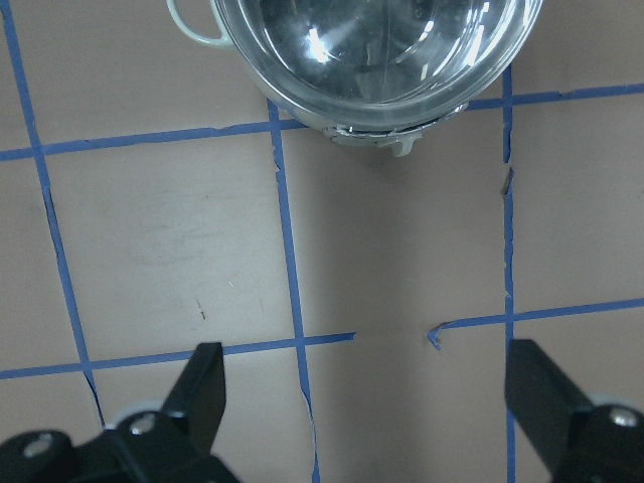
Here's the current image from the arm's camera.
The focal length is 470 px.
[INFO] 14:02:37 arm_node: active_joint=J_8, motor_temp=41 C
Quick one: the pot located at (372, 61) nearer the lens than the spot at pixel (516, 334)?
Yep.
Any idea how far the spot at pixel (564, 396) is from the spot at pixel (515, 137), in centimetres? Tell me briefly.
Somewhere around 42.9 cm.
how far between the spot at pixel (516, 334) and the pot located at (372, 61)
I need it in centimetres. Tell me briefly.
Around 34.1 cm.
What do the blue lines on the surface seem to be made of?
They seem to be made of thin strips of blue tape.
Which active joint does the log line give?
J_8
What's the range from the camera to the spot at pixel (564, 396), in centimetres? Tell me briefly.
Depth: 11.0 cm.
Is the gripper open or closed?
The gripper is open, with its two fingers spread wide apart.
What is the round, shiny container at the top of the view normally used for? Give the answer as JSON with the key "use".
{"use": "cooking or holding food"}
